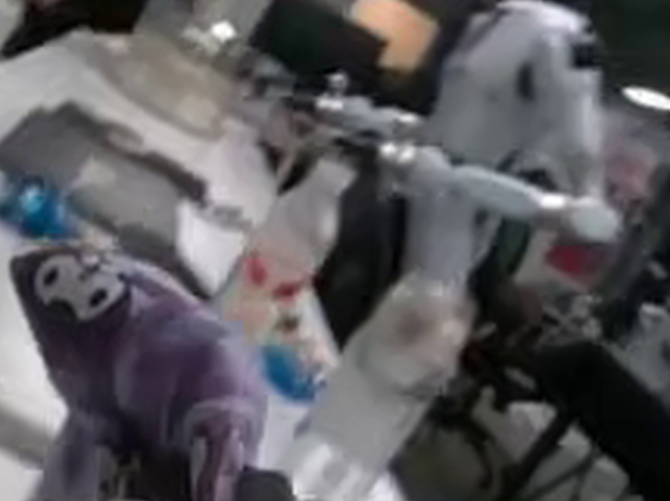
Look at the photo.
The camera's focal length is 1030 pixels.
Operator: Out of the surface at (668,126) and the surface at (440,216), which one is the farther away?
Robot: The surface at (668,126)
Operator: Depth order question: does the surface at (593,353) come after the surface at (291,54) going away from the camera? Answer yes or no.
Robot: No
Operator: How far does the camera sit from the surface at (341,300), in m? Round it.
Robot: About 2.9 m
Operator: How much distance separates the camera from the surface at (331,318), in m? Round it.
Robot: About 2.9 m
Operator: In this picture, how far from the camera is the surface at (459,79), in m? Round it.
Robot: About 2.4 m
Operator: Let me check the distance from the surface at (459,79) to the surface at (341,300). In m, please. Round it.
Robot: About 0.8 m
